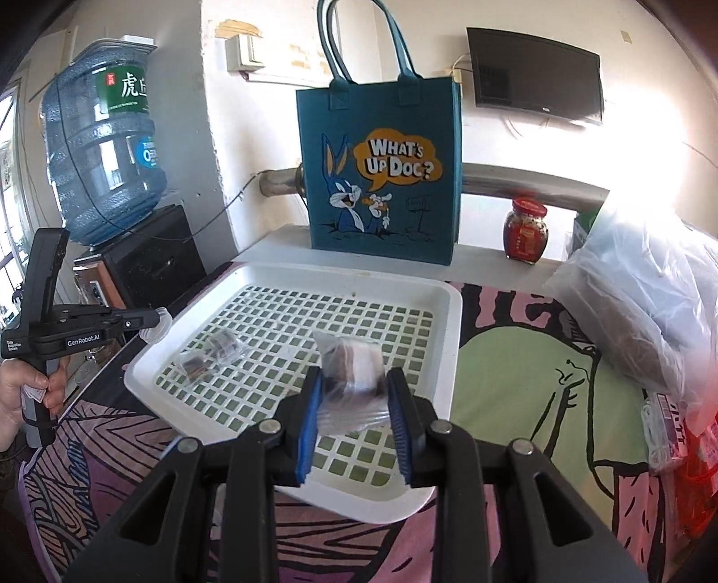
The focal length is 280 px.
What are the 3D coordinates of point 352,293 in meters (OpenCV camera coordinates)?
(-0.005, -0.012, 0.341)

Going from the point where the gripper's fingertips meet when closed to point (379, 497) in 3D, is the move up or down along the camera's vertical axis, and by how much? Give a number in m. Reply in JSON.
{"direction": "down", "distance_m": 0.088}

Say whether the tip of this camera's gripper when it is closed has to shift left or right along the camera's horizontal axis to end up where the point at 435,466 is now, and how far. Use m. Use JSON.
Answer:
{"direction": "right", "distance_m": 0.022}

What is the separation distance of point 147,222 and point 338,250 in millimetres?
385

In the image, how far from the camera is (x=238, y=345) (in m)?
0.267

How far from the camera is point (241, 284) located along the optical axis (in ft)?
1.263

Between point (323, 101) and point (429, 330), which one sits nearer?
point (429, 330)

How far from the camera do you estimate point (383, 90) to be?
1.060ft

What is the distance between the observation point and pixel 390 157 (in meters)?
0.381

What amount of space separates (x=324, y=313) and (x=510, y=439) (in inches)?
9.29

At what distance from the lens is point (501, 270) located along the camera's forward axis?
0.396 m

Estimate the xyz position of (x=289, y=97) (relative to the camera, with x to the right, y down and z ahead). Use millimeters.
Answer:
(-175, -541, 564)

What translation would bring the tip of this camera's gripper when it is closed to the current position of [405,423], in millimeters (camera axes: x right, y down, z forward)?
(15, 3, -47)

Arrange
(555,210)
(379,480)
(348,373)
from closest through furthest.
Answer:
1. (348,373)
2. (379,480)
3. (555,210)

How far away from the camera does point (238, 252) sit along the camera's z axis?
21.70 inches

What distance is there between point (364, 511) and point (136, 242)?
1.745 ft

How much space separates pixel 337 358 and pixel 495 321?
0.240 m

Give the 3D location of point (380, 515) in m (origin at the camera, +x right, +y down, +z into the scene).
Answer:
(0.014, 0.120, 0.121)

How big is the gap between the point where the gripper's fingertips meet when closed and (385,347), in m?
0.141

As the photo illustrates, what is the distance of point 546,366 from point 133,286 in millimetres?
624

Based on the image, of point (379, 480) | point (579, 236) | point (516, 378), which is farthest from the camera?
point (579, 236)

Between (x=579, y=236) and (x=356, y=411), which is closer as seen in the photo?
(x=356, y=411)

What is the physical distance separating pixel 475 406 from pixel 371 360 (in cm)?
14.3

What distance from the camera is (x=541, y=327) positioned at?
0.274 metres

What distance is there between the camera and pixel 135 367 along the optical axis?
22.6 cm

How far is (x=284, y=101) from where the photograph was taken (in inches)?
21.74

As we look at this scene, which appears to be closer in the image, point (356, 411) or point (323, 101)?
point (356, 411)
